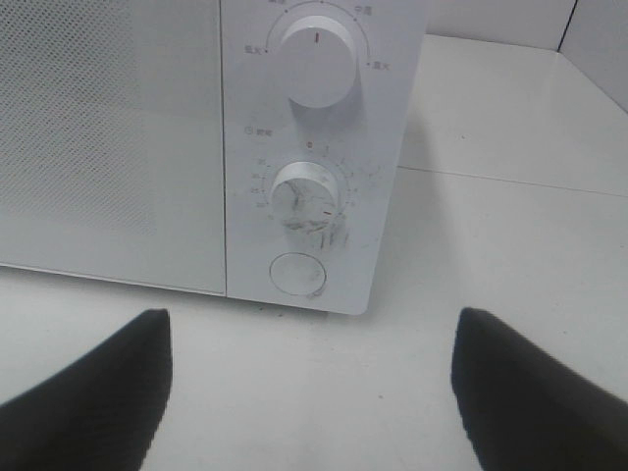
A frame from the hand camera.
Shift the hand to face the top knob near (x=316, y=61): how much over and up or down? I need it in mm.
4 to the right; 59 up
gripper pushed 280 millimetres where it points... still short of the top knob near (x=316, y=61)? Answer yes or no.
No
